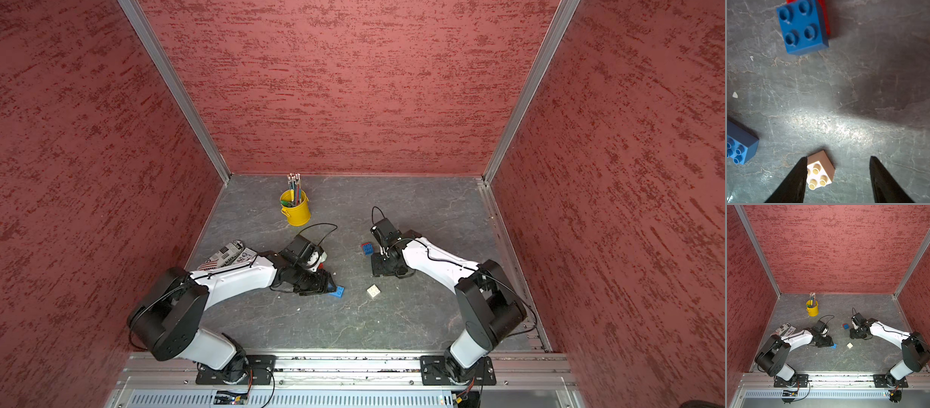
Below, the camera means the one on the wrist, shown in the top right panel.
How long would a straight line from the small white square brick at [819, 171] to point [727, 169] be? 7.3 inches
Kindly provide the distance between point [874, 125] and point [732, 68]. 7.8 inches
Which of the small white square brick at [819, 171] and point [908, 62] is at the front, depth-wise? point [908, 62]
